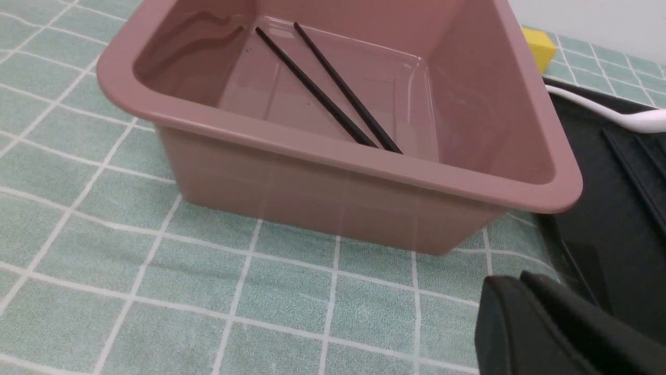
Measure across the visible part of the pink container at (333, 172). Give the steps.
True span: about 20.3 cm
Opposite edges: (155, 127), (562, 127)
Span in pixels = 562 - 155 = 407 px
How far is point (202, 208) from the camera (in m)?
0.268
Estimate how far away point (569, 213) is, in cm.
34.1
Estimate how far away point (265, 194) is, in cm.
24.0
